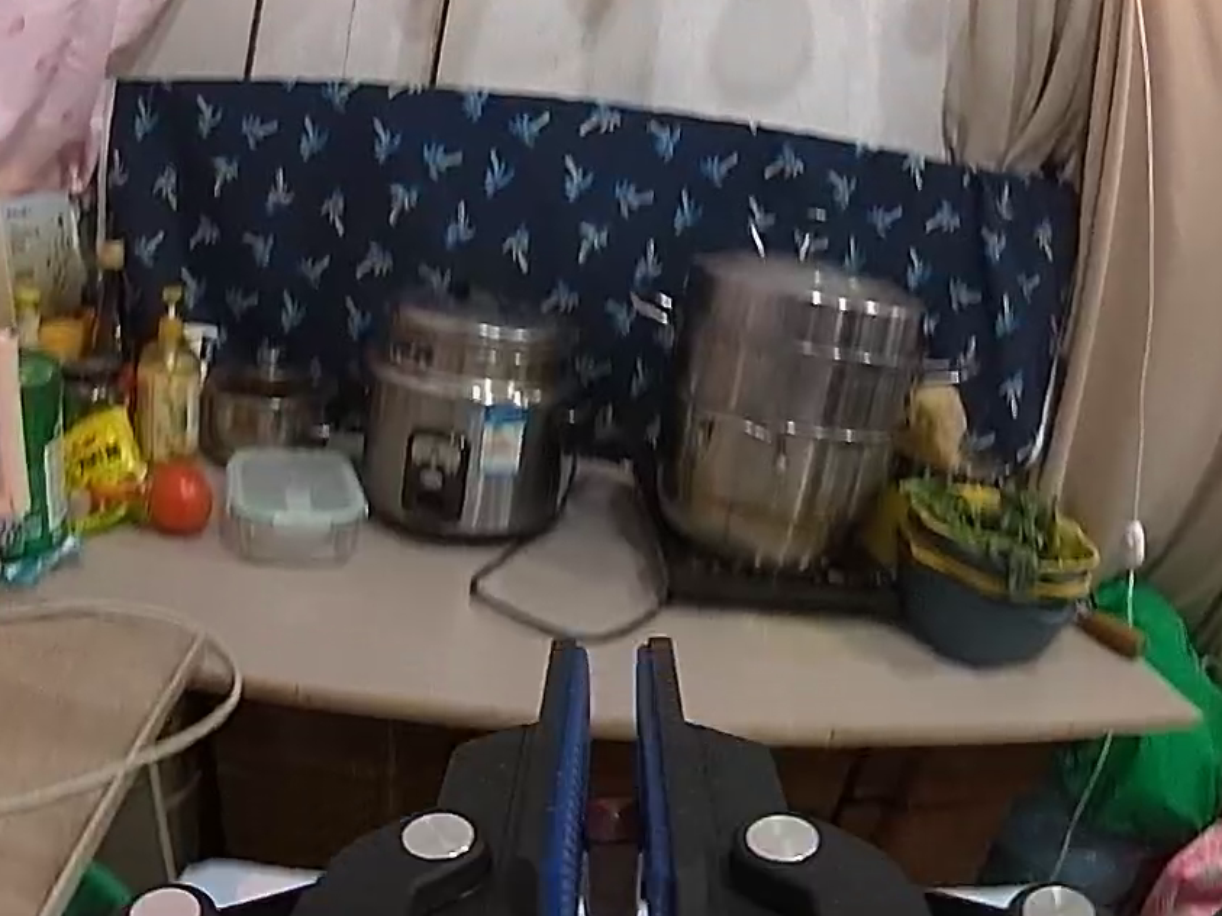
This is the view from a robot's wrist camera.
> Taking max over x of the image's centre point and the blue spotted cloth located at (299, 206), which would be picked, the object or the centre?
the centre
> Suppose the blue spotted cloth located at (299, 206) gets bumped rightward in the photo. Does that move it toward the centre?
yes
